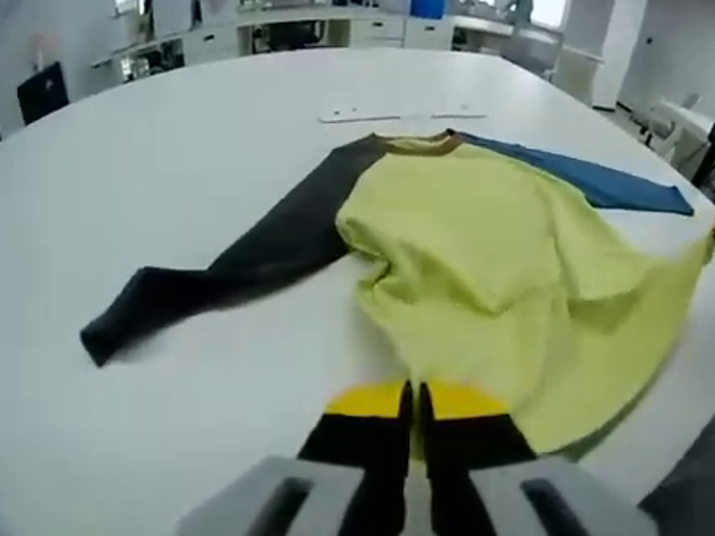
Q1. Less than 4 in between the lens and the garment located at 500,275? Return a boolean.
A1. false

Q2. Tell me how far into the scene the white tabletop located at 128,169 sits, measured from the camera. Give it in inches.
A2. 15.7 in

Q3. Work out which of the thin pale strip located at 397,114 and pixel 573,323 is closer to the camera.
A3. pixel 573,323

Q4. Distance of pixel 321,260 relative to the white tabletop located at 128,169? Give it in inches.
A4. 14.4 in

